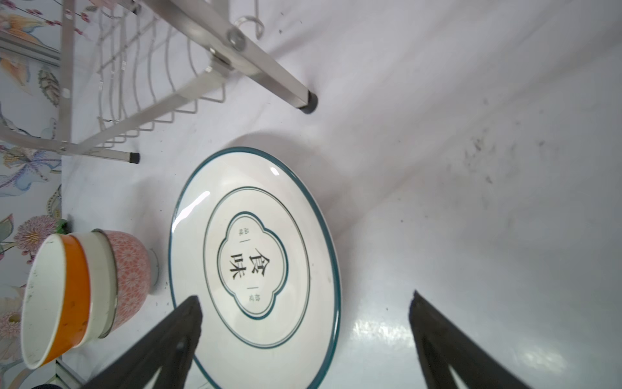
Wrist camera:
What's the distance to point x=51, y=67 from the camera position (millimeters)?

626mm

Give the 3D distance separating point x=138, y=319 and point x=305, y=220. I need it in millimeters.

328mm

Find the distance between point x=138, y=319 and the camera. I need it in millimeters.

320mm

